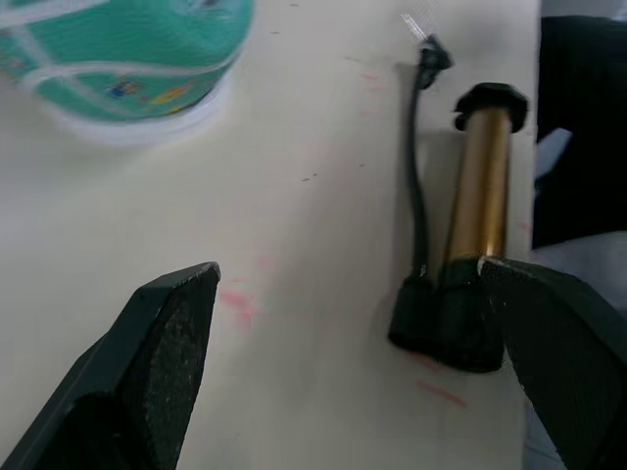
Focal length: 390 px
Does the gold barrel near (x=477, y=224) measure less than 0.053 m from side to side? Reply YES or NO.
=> YES.
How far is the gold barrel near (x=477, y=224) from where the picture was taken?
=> 0.188 m.
